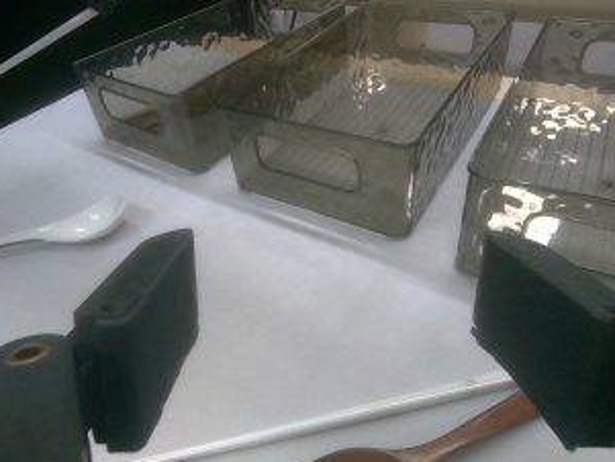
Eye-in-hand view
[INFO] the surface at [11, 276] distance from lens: 320 millimeters
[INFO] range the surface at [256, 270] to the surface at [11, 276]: 185 millimeters
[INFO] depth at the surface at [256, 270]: 303 millimeters
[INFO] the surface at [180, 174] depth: 396 millimeters
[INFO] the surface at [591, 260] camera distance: 280 millimeters
